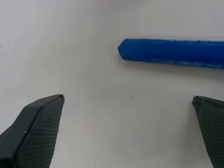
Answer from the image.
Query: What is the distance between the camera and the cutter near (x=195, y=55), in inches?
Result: Around 4.0 inches.
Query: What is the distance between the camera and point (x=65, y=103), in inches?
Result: Around 4.8 inches.
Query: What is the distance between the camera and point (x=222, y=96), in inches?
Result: Around 3.7 inches.
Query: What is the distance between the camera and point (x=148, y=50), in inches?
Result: Around 4.4 inches.
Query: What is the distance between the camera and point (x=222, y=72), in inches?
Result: Around 3.8 inches.
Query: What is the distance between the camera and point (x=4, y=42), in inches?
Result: Around 6.6 inches.
